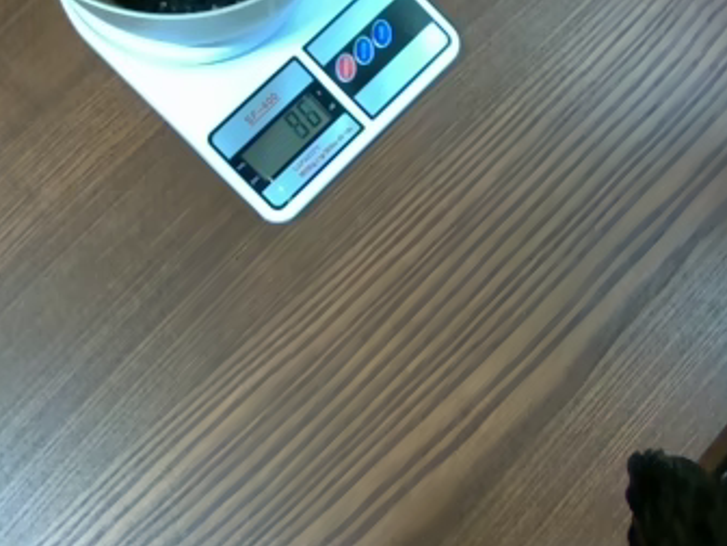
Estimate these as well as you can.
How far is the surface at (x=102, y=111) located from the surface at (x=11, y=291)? 0.109 metres
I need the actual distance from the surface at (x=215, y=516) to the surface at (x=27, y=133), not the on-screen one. 0.230 metres
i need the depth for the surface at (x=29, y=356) 0.361 metres
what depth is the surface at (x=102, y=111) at 0.380 metres
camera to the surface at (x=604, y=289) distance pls 0.401 metres
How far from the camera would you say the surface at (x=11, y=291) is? 0.364 metres
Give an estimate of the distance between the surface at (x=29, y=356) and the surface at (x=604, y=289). 0.314 metres
